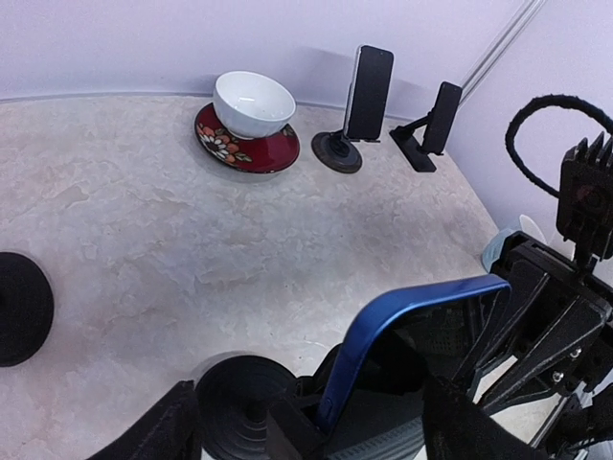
Q: From fingertips to the red saucer at (273, 153), what's the distance? Reply in plain English.
A: Straight-line range from the fingertips to the red saucer at (273, 153): 42.4 centimetres.
